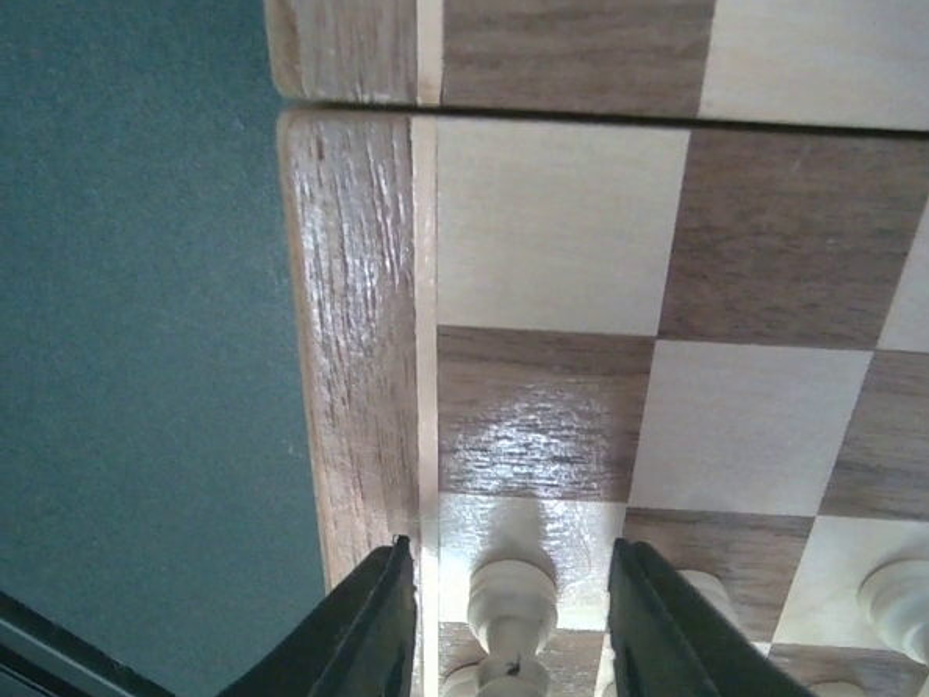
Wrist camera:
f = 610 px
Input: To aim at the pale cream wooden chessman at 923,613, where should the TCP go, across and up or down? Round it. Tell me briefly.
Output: Move the gripper 0.06 m right and 0.00 m down.
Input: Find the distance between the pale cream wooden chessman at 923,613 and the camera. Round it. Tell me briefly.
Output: That's 0.09 m.
